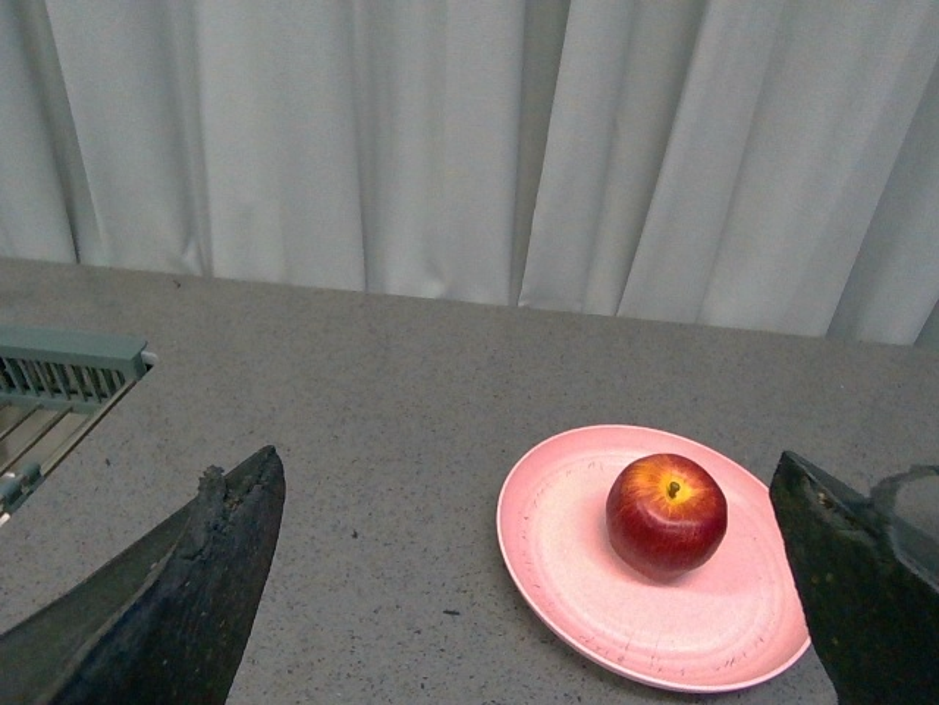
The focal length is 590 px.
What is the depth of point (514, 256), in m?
0.735
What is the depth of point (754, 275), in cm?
70.8
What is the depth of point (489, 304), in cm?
76.3
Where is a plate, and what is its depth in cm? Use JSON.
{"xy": [719, 630], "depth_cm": 38.2}
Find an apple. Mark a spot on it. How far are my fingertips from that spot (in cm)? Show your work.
Where the fingertips would meet: at (528, 468), depth: about 10.2 cm
Apple: at (666, 507), depth: about 38.3 cm
Forward = object depth - fingertip depth = 38.3 - 10.2 = 28.1 cm
Right of the fingertips: about 12.0 cm
Down from the fingertips: about 7.7 cm
Distance = sqrt(forward^2 + right^2 + down^2) = sqrt(28.1^2 + 12.0^2 + 7.7^2) = 31.5 cm
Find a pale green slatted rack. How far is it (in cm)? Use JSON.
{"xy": [63, 378], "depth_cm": 63.5}
